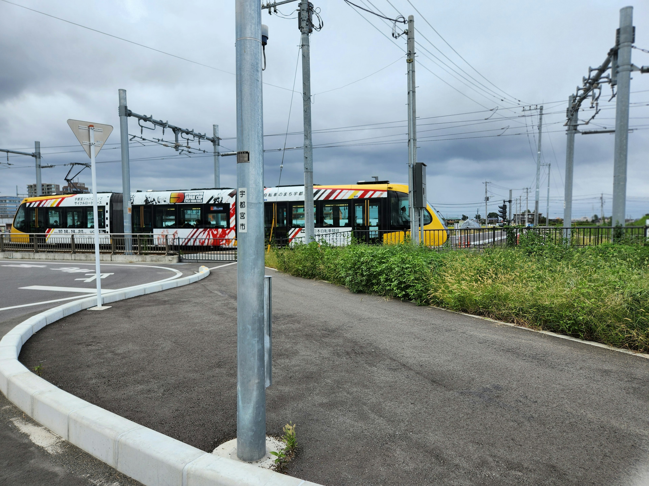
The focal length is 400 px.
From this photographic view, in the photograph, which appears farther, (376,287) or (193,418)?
(376,287)

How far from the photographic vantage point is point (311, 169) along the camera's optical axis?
12969 millimetres

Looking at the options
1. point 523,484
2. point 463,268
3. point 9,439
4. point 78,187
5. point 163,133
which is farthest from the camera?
point 78,187

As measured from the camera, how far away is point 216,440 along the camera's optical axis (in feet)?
9.90

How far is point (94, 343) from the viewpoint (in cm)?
543

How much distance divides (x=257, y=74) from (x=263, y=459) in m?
2.59

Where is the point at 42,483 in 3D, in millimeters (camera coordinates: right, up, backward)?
(-1810, -1544, -2564)

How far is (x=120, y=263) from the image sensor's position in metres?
17.7

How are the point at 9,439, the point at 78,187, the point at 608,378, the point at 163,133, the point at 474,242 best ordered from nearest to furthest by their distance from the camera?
the point at 9,439 → the point at 608,378 → the point at 474,242 → the point at 163,133 → the point at 78,187

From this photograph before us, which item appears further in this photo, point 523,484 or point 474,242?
point 474,242

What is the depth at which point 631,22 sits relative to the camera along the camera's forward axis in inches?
525

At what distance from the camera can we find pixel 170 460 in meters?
2.57

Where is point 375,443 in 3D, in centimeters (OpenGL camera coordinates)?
(38, -150, -297)

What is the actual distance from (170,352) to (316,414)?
98.4 inches

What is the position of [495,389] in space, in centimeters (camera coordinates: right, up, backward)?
(167, -143, -390)

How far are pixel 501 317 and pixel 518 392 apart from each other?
2980 mm

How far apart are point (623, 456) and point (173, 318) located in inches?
249

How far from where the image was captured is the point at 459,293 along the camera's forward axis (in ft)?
23.4

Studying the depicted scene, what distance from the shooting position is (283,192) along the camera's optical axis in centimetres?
2128

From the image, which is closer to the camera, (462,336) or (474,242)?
(462,336)

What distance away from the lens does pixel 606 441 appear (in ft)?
9.83

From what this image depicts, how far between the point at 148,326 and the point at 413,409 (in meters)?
4.61

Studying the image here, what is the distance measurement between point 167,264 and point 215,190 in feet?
21.6
